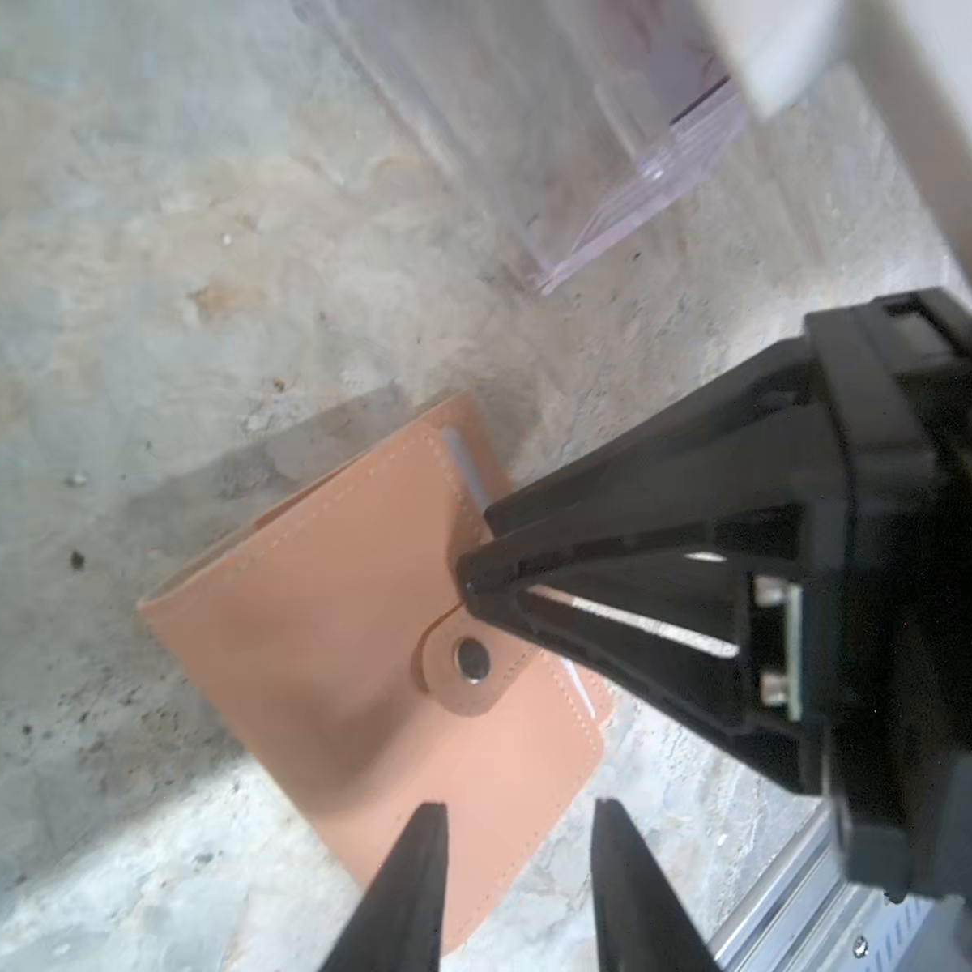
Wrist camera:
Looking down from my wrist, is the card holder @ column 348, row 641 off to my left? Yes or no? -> Yes.
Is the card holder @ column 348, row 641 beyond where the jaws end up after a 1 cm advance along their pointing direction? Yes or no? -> Yes.
